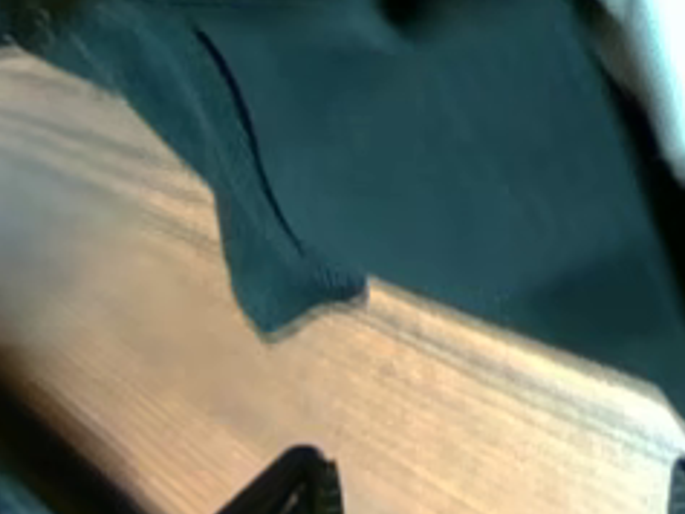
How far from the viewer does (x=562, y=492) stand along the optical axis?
206 mm

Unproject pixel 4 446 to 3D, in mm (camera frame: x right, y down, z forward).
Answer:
(-136, 76, 425)

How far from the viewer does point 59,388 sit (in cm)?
40.7

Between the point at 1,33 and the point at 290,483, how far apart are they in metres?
0.046

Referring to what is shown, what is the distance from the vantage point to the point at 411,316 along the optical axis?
0.711 ft

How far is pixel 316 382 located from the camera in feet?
0.851

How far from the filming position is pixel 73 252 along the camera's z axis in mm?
338

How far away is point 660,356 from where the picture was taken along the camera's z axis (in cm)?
15.5

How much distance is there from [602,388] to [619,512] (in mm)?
31

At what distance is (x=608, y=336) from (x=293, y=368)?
0.121 m

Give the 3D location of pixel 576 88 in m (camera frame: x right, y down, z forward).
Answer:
(0.036, -0.026, 0.140)

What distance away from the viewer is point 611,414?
0.184m

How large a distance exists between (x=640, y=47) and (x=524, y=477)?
0.112 meters

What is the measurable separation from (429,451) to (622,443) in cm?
6.2

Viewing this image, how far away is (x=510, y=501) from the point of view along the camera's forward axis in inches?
8.71

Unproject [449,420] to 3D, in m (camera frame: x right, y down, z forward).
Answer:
(0.026, 0.038, 0.225)

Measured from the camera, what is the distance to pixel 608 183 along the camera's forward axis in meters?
0.143
